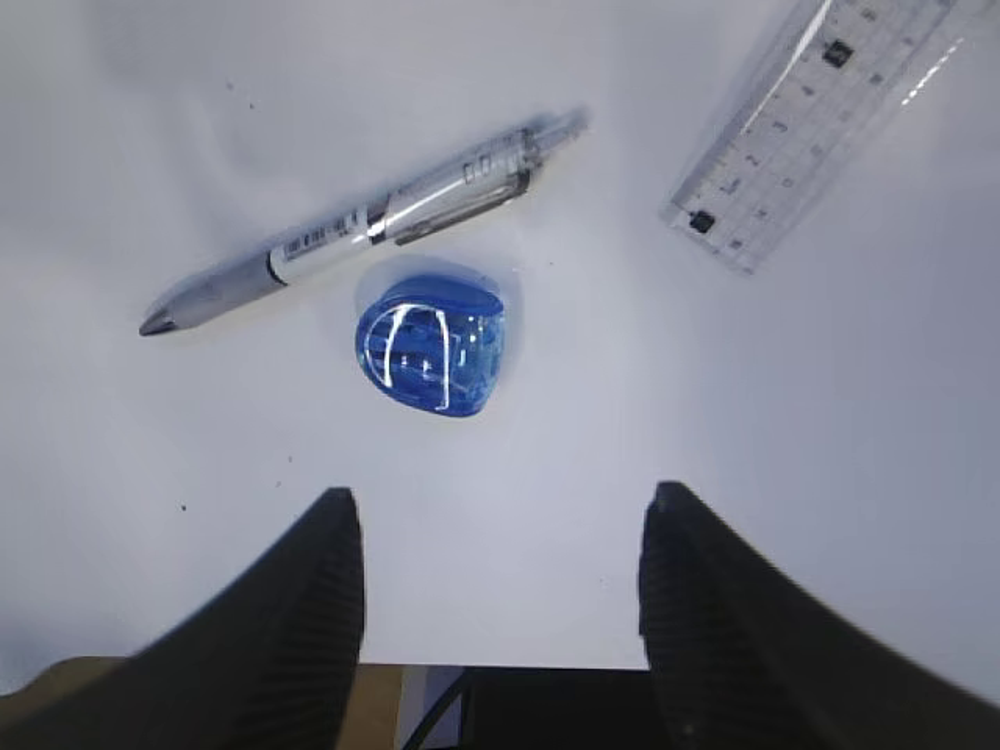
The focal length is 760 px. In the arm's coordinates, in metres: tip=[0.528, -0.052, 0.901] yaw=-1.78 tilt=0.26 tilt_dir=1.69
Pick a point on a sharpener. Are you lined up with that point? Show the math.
Sharpener: pixel (433, 346)
Where the gripper would land: (582, 254)
Offset right in the image ≈ -0.037 m
Offset up in the image ≈ -0.022 m
Image right, in the arm's axes = (cos(yaw), sin(yaw)) = (cos(-1.78), sin(-1.78)) = (-0.208, -0.978)
Image up, in the arm's axes = (-sin(yaw), cos(yaw)) = (0.978, -0.208)
Move = offset right × image right + offset up × image up = -0.037 × (-0.208, -0.978) + (-0.022) × (0.978, -0.208) = (-0.014, 0.041) m
New position = tip + move = (0.528, -0.052) + (-0.014, 0.041) = (0.514, -0.011) m
Distance to move = √((-0.014)² + 0.041²) = 0.043 m
Lined up (within 0.02 m)? 0.043 ≥ 0.02, so no
